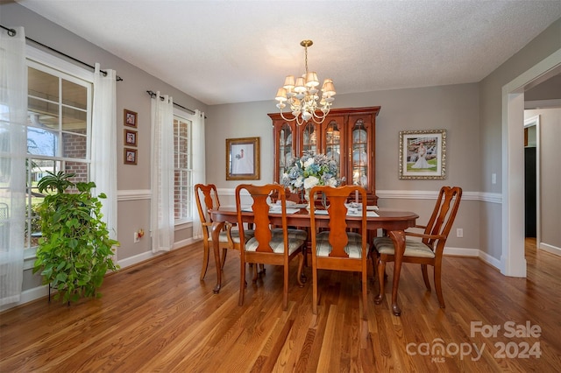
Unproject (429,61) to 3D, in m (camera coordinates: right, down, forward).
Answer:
(1.76, -1.47, 3.07)

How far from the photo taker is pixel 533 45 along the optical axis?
2.55 m

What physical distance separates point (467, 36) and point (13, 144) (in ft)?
13.4

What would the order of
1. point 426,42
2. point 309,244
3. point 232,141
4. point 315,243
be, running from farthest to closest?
point 232,141
point 309,244
point 426,42
point 315,243

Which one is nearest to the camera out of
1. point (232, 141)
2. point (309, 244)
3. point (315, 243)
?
point (315, 243)

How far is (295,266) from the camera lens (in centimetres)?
320

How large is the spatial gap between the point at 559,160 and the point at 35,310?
6.47 m

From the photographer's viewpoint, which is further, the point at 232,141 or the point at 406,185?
the point at 232,141

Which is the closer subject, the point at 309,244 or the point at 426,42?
the point at 426,42

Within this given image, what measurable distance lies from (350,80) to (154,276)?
11.5 ft

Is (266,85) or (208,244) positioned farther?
(266,85)

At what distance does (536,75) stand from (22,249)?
477 cm

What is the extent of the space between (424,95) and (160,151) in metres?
3.92

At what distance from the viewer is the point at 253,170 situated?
4.61m

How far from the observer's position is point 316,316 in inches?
77.1

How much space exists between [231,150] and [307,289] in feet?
9.88

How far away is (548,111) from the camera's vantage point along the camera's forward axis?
13.3 ft

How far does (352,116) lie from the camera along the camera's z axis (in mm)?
3742

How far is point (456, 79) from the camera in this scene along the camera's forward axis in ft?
11.7

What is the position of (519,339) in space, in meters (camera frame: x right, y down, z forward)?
(1.56, 1.00, 1.69)

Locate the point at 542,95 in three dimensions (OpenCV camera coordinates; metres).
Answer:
(3.31, -1.16, 3.29)

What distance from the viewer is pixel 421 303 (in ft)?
7.15

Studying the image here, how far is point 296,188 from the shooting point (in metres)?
2.52
